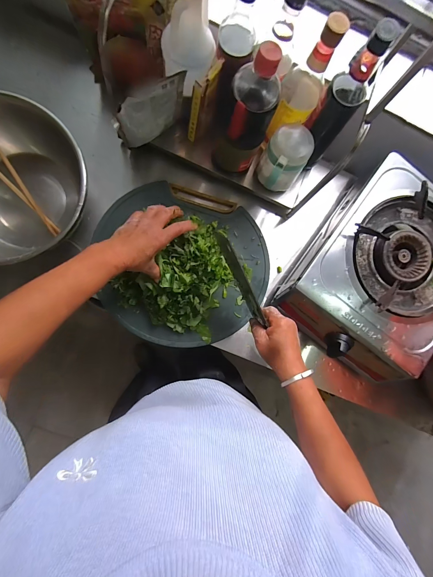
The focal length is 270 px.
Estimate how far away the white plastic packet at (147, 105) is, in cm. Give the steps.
Edges: (185, 71), (129, 148)
Actual size ≈ 16.8 cm
Apparent size = √((185 − 129)² + (148 − 71)²) = 95 px
Depth = focal length × actual size / apparent size = 270 × 16.8 / 95 = 47.7 cm
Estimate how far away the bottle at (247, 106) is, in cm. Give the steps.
Edges: (269, 40), (234, 173)
Actual size ≈ 23.4 cm
Apparent size = √((269 − 234)² + (173 − 40)²) = 138 px
Depth = focal length × actual size / apparent size = 270 × 23.4 / 138 = 45.8 cm
